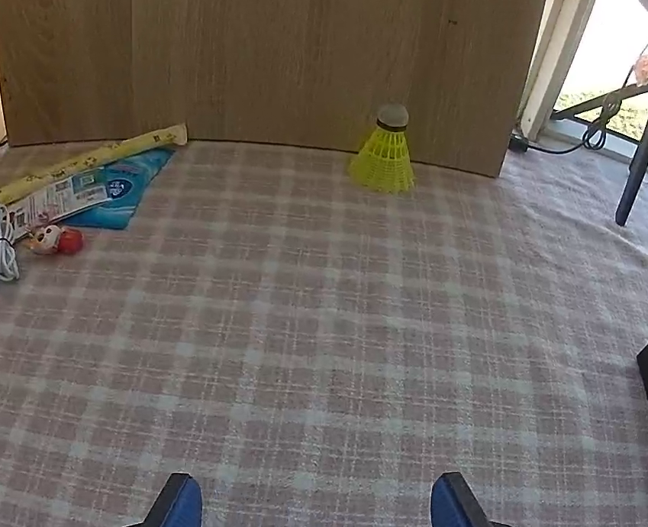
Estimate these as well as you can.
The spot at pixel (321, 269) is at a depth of 33.9 cm.
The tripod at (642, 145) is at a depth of 40.7 cm.
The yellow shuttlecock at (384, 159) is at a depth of 38.7 cm.
